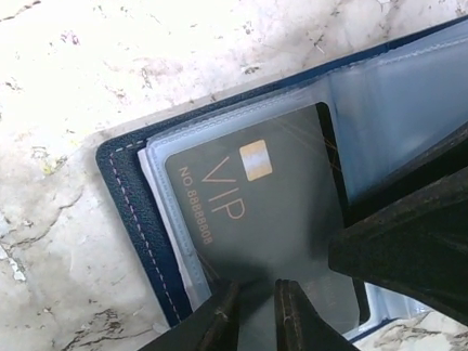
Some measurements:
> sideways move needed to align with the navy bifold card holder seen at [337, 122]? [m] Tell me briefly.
Maybe 0.027 m right.
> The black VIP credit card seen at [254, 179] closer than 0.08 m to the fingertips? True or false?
true
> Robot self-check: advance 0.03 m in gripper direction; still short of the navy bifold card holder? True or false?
true
